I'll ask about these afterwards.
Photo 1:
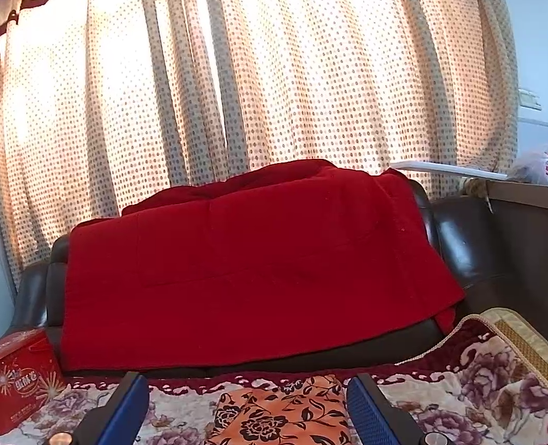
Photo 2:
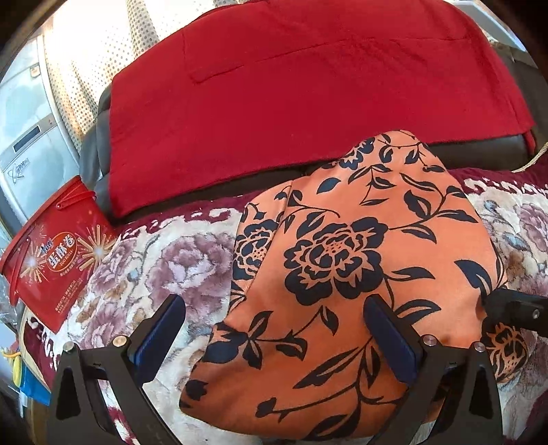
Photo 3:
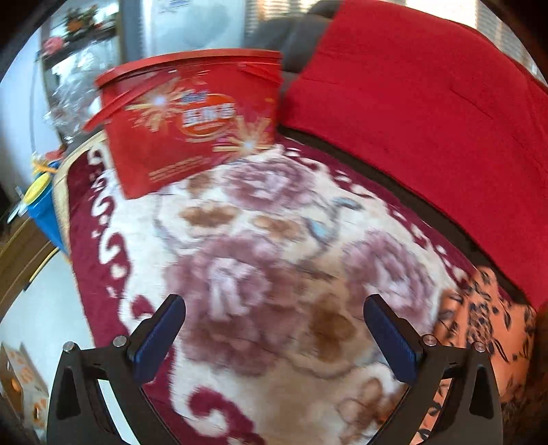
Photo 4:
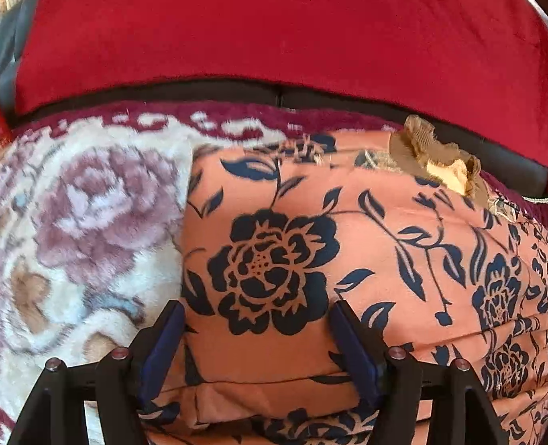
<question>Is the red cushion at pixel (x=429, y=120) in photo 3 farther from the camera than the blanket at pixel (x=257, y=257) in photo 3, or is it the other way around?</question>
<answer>My answer is the red cushion.</answer>
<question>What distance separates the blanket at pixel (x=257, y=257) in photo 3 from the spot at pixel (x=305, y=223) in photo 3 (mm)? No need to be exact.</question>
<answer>That's roughly 76 millimeters.</answer>
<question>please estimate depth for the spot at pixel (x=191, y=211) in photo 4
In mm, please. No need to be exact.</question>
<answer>Somewhere near 156 millimeters.</answer>
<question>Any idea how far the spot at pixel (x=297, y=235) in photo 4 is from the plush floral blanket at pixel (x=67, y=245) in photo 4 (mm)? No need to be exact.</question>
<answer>Looks like 170 millimeters.</answer>
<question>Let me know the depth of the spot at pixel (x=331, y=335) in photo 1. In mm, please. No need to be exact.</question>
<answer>Approximately 767 millimeters.</answer>
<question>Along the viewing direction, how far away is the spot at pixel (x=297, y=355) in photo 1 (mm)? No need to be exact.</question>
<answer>Depth: 764 millimeters.</answer>
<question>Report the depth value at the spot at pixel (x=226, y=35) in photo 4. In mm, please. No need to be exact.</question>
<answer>253 millimeters from the camera.</answer>
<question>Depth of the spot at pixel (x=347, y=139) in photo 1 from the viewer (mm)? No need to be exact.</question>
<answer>Maybe 1182 millimeters.</answer>
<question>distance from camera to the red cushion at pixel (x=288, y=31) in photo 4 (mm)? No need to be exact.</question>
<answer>252 millimeters or so.</answer>
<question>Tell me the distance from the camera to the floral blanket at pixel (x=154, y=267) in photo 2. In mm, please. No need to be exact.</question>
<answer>263 millimeters or so.</answer>
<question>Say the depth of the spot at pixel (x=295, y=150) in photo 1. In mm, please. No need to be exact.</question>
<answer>It's about 1179 millimeters away.</answer>
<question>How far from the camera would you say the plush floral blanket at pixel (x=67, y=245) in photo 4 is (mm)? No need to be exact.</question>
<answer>The depth is 138 millimeters.</answer>
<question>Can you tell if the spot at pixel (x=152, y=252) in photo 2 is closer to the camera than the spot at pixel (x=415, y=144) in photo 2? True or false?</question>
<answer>False</answer>
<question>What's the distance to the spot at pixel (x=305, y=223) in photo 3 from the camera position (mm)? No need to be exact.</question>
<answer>Approximately 253 millimeters.</answer>
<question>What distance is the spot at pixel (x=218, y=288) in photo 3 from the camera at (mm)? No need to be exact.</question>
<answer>191 millimeters, roughly.</answer>
